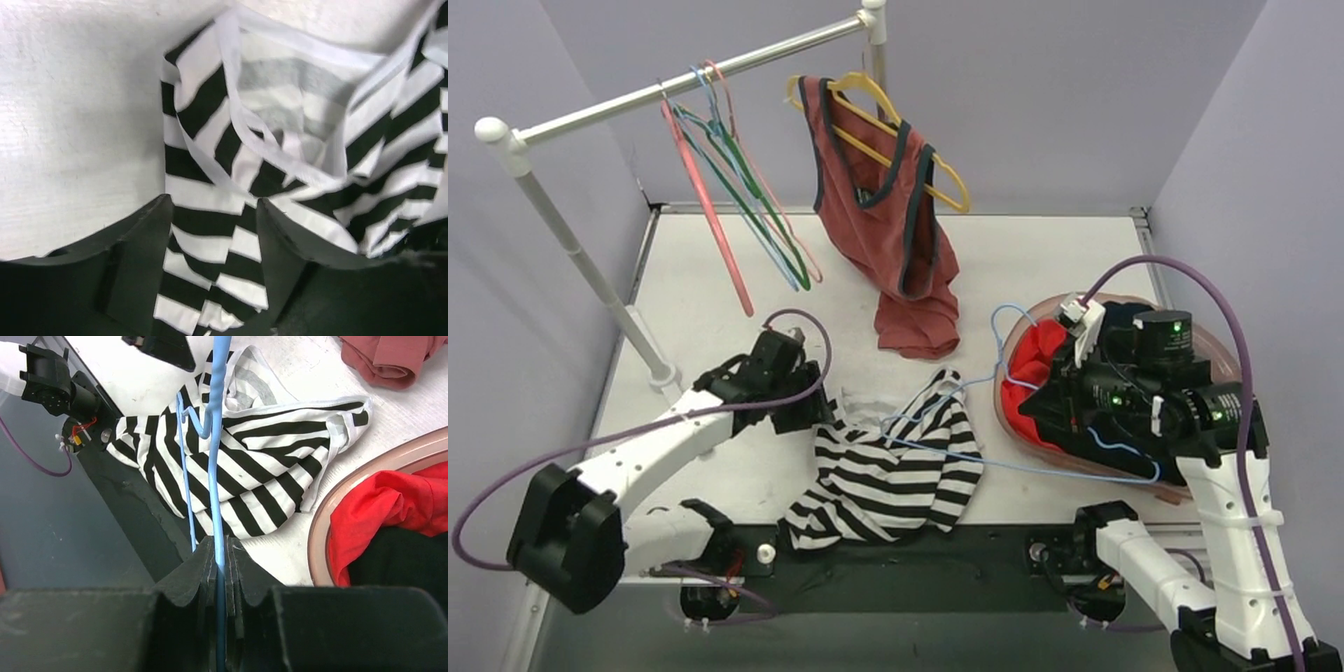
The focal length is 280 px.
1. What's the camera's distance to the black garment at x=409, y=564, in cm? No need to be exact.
roughly 27 cm
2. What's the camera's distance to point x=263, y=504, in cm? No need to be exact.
roughly 38 cm
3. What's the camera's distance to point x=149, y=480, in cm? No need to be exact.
roughly 46 cm
